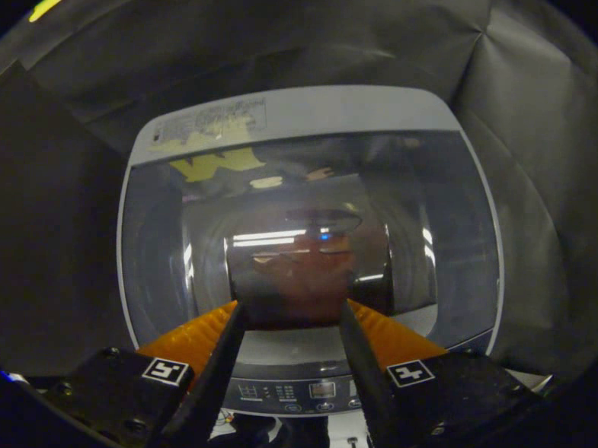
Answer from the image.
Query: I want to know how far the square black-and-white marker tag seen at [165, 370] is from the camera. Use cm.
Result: 6.6cm
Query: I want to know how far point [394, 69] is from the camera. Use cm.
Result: 43.2cm
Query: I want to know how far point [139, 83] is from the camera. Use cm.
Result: 39.7cm
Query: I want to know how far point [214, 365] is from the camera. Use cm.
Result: 8.4cm
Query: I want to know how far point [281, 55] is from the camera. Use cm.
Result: 42.3cm
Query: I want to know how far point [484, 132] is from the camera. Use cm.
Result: 41.7cm
